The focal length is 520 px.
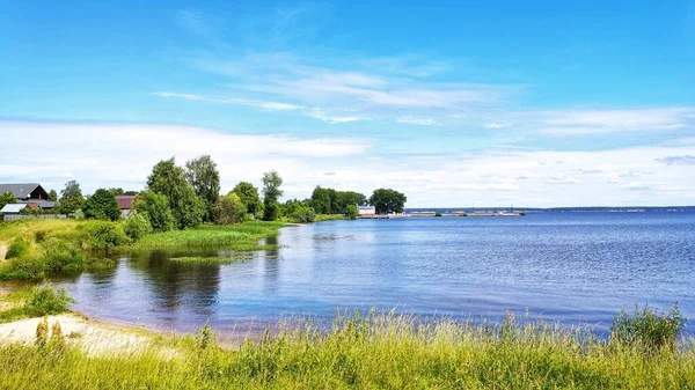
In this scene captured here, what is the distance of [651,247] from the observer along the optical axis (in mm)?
69250

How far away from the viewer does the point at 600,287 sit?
119 feet

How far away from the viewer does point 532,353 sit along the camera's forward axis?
12.3m

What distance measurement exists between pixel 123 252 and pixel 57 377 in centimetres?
5530

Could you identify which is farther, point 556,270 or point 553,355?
point 556,270

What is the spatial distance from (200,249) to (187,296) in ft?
111

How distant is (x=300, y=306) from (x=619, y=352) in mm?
19549

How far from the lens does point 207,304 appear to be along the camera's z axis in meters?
29.8

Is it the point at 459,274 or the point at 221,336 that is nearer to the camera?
the point at 221,336

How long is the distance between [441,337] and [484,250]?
55768 millimetres

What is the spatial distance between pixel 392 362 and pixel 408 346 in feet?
4.74

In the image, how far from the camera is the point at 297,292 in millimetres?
34375

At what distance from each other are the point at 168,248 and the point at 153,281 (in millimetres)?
29222

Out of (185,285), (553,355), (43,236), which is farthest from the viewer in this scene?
(43,236)

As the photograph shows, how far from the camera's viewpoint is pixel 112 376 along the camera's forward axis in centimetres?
995

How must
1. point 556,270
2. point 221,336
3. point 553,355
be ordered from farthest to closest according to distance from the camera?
point 556,270
point 221,336
point 553,355

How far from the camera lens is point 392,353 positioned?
1242 cm

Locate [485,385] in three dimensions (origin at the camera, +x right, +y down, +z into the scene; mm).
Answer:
(2782, 3842, 10391)

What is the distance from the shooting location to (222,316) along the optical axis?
26.7 meters

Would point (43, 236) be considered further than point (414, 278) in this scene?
Yes

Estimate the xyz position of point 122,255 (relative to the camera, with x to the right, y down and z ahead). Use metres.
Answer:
(-25.27, 6.75, 57.97)

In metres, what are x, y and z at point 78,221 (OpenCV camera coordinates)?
(-35.62, 3.52, 68.38)

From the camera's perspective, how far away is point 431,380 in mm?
10719
